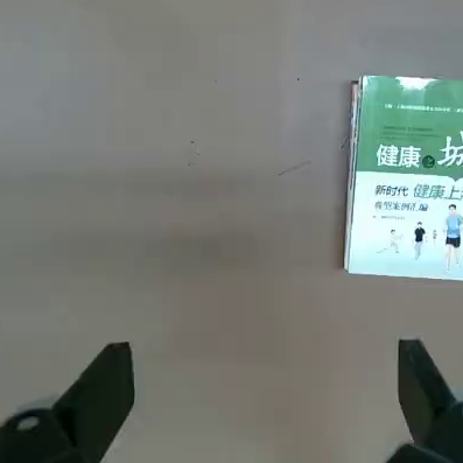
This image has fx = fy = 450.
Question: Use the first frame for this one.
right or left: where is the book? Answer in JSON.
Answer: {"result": "right"}

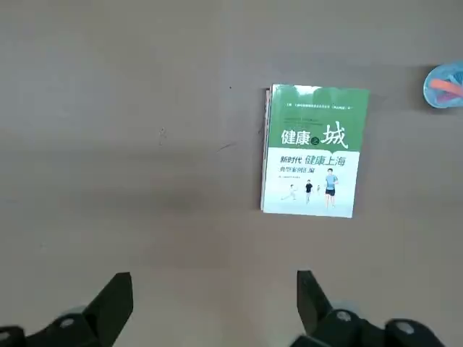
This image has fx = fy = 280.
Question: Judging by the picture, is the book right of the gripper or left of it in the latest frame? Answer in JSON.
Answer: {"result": "right"}

